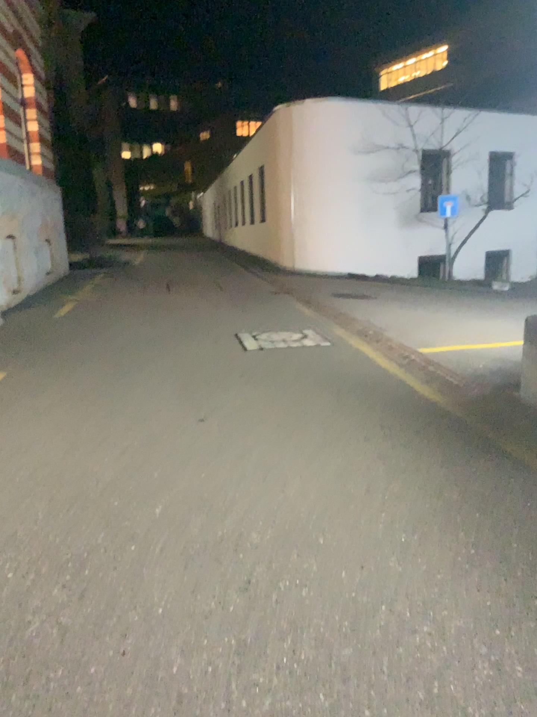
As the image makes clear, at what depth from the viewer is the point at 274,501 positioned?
3.27m

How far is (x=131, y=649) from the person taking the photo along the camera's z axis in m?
2.14

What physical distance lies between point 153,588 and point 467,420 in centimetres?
280

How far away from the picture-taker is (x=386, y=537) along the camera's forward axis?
289 cm

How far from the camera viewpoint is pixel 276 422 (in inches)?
174

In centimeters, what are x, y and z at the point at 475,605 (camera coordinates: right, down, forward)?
(83, 102, 240)

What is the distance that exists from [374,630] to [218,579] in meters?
0.69

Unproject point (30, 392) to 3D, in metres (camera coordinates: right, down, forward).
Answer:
(-1.97, 0.34, 4.99)

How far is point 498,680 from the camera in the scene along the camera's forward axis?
2010 mm

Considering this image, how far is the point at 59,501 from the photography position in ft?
10.8

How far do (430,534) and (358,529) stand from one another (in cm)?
35

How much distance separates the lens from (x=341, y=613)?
7.68 ft

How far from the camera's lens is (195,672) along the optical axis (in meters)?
2.05

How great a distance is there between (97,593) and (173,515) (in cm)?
70

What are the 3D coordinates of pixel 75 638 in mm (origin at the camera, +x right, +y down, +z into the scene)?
(-706, 1058, 2207)

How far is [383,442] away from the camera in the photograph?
4.08m

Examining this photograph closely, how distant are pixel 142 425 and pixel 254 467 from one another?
1.07 meters
